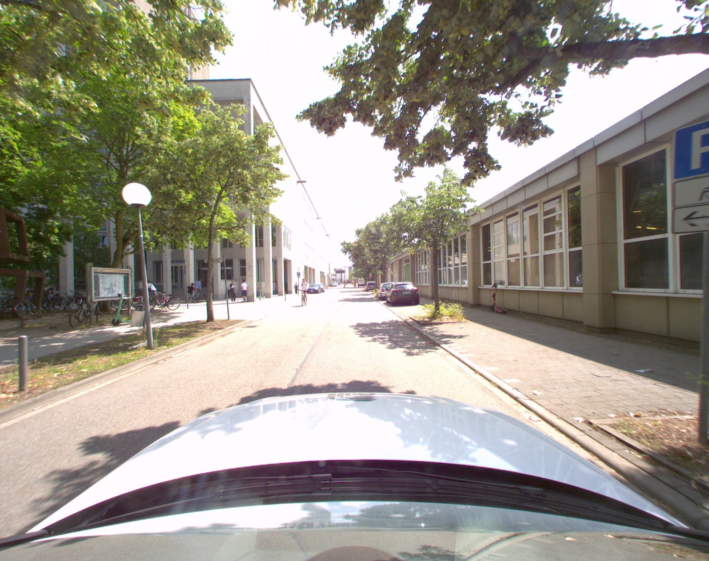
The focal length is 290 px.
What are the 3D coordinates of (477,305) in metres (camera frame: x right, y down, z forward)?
(6.22, 1.23, 15.10)

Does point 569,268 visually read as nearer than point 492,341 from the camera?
No

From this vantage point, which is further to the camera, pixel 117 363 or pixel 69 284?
pixel 69 284

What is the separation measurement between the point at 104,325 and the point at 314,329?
26.1 feet

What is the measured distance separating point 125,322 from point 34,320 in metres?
4.66

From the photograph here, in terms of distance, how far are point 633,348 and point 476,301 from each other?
362 inches

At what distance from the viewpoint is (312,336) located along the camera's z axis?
8.29 m

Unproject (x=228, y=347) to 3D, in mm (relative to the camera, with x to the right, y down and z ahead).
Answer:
(-3167, 1659, 7255)

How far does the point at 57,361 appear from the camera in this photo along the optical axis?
18.4 ft

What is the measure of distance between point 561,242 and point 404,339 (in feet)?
20.3

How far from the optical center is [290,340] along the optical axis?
800 cm

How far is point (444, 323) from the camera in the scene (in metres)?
10.2

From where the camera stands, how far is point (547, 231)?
33.6 feet

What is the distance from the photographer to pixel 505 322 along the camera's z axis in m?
9.71

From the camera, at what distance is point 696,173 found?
2482 mm

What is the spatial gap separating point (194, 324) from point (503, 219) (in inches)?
514

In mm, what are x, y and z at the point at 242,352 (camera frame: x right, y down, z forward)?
(-2619, 1649, 6752)

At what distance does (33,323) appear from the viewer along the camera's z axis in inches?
415

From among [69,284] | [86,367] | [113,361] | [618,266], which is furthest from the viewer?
[69,284]

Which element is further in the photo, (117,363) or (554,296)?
(554,296)

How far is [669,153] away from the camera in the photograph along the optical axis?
8.54ft

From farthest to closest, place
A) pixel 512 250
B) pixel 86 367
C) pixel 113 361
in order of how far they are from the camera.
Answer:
pixel 512 250
pixel 113 361
pixel 86 367

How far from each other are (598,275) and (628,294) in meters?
0.73
